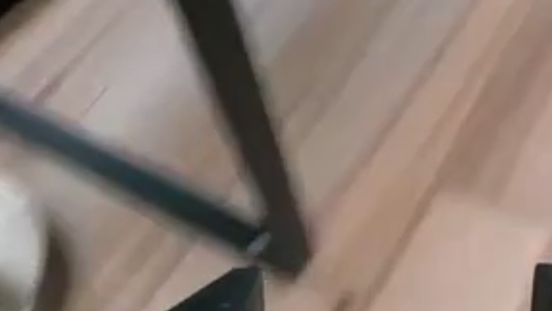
Say how far the surface at <307, 288> is from the surface at <201, 14>. Measure in centimetres. Digits only.
11.8
Say how far the surface at <124, 85> is from the surface at <471, 180>. Measure in centimetres. Digits only.
17.0
Say how far the surface at <450, 188> is from the surface at <302, 93>. Measure in centimetres. Digits only.
8.3
